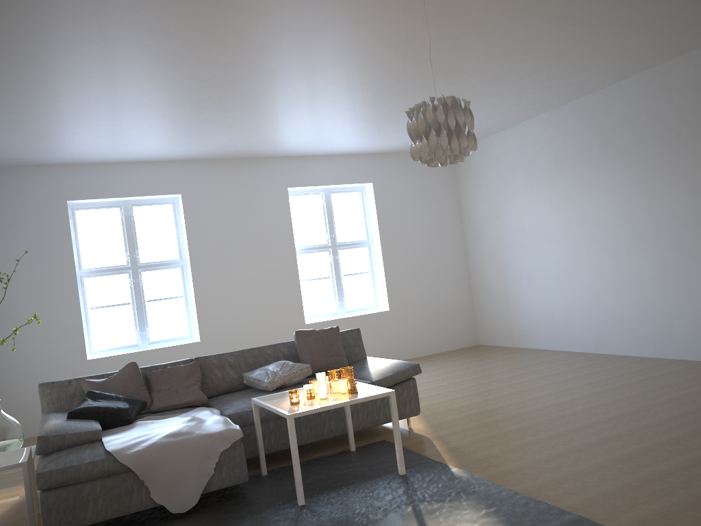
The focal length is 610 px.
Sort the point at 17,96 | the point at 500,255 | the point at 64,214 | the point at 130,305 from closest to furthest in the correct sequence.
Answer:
the point at 17,96
the point at 64,214
the point at 130,305
the point at 500,255

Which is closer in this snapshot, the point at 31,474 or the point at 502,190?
the point at 31,474

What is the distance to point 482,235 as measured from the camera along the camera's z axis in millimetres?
8314

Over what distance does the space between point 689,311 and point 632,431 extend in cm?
241

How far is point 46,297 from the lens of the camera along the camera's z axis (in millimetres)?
6347

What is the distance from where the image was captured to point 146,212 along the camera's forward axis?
23.2ft

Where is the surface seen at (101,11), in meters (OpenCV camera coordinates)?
(-1.34, -1.40, 3.26)

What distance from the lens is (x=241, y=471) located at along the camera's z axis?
3533 millimetres

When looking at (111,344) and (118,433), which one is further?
(111,344)

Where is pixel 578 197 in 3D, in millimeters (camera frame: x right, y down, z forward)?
(2525, -832, 6732)

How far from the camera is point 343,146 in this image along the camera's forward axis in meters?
7.39

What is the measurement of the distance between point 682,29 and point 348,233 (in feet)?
14.8

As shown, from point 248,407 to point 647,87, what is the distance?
15.6 feet

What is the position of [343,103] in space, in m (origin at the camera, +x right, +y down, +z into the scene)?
(-0.06, -1.55, 5.58)

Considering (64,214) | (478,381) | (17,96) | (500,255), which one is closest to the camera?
(17,96)

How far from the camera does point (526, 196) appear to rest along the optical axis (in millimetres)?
7466

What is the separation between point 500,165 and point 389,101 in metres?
2.64

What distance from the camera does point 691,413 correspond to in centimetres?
407

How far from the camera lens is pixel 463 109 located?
310 centimetres

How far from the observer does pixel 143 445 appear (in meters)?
3.36

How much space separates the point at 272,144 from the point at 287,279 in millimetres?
1666

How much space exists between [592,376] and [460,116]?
352cm

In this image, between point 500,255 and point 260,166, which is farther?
point 500,255
